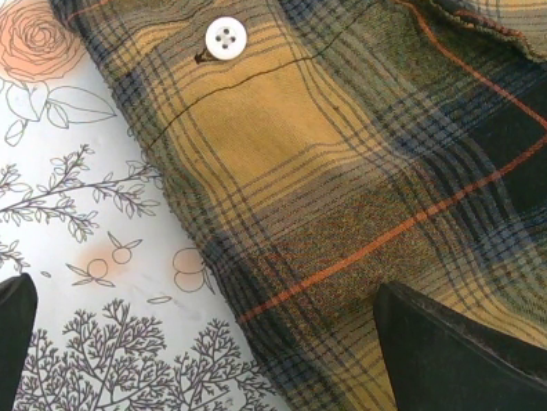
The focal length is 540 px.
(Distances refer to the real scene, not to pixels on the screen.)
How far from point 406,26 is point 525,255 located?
0.077m

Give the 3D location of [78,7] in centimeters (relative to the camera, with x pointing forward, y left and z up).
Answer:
(18.0, 6.7, 6.7)

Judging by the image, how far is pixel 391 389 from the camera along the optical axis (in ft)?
0.493

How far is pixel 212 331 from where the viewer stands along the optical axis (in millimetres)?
173

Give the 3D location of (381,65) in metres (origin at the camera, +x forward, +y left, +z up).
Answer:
(0.169, -0.032, 0.042)

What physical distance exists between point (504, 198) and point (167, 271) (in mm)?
104

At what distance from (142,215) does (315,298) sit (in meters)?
0.067

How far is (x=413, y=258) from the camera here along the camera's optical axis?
0.157 metres

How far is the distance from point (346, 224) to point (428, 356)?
4.9 centimetres

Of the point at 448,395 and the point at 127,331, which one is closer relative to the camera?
the point at 448,395

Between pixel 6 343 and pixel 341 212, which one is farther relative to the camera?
pixel 341 212

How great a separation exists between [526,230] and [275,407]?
91 mm

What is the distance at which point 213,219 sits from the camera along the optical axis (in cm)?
15.9

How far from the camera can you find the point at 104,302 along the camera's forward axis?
17.1 cm

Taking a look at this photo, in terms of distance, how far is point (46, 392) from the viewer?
0.524ft

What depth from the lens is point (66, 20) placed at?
183 millimetres

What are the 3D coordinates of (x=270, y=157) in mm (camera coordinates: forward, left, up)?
(159, 1, 14)

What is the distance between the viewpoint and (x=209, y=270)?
0.179 meters

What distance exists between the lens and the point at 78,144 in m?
0.187
